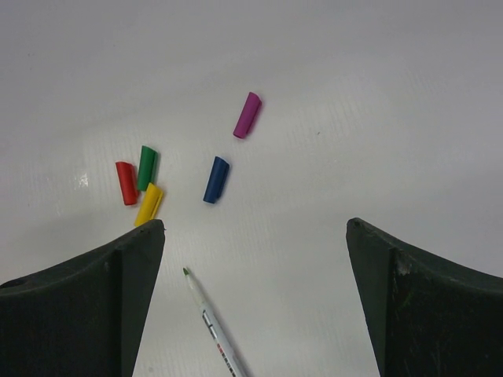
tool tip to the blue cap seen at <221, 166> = 5.3 inches
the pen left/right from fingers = left by 1.0 inches
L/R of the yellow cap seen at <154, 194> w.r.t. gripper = left
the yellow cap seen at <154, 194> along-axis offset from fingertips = 3.7 inches
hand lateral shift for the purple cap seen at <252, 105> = left by 0.1 inches
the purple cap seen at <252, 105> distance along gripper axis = 6.1 inches
